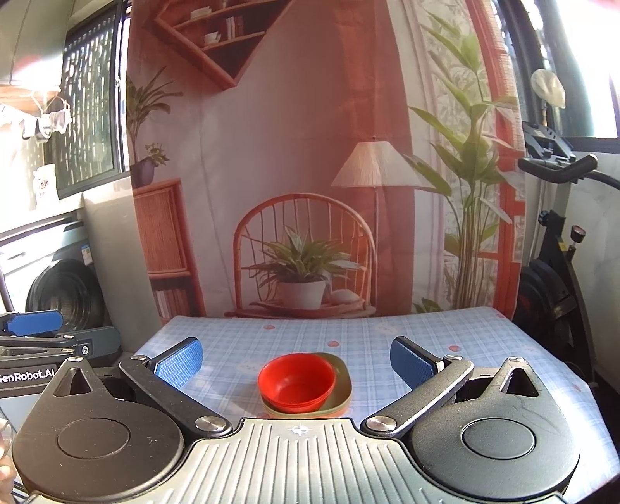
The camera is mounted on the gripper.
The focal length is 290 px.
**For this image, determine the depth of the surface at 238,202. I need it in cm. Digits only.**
80.4

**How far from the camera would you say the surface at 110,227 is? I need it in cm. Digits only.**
129.8

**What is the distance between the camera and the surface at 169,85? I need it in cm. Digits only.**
70.5

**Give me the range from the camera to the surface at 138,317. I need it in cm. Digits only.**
145.0

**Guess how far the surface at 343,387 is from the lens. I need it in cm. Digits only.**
45.2

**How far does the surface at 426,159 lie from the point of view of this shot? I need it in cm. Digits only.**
70.2

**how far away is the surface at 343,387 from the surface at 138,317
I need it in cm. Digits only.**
139.5

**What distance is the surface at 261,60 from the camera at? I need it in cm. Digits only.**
65.8

